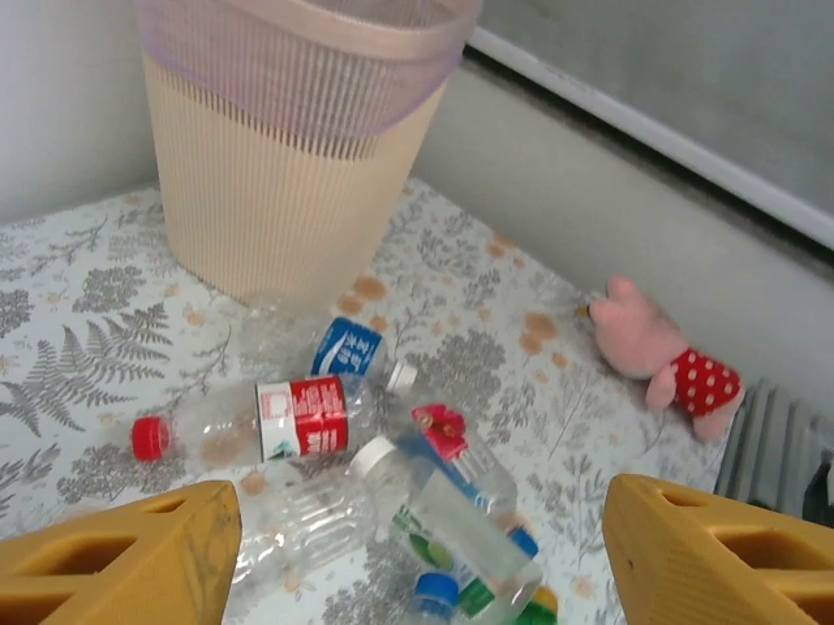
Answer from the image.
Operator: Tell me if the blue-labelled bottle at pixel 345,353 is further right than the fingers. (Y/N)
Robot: N
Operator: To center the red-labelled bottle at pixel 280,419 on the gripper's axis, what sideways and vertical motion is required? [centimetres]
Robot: left by 10.2 centimetres and down by 16.3 centimetres
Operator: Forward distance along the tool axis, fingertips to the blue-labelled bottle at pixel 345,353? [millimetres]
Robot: about 319 millimetres
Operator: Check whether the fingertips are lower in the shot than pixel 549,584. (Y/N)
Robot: N
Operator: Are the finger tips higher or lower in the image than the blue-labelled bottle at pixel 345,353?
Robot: lower
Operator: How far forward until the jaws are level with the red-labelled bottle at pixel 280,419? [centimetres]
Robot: about 23.9 centimetres
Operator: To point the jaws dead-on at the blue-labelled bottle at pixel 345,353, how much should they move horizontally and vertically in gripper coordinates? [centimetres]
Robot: left by 6.2 centimetres and down by 15.2 centimetres
